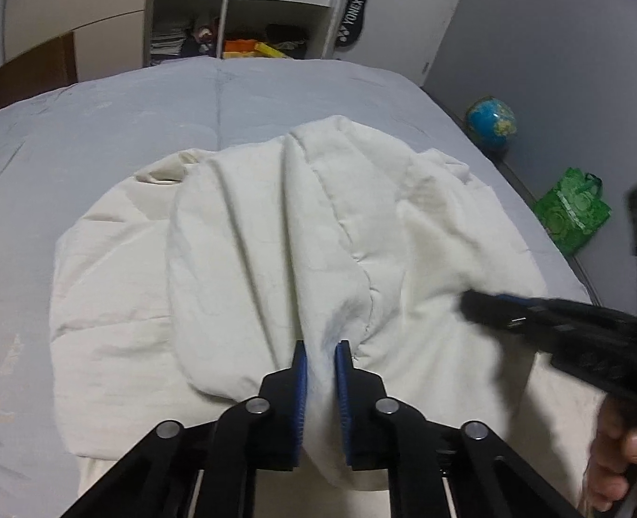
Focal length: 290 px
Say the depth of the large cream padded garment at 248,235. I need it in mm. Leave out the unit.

158

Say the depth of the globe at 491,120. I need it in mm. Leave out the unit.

1138

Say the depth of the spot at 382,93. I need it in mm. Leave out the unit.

690

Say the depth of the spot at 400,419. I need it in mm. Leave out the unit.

69

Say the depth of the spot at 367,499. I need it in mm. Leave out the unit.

149

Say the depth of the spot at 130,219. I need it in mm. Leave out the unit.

221

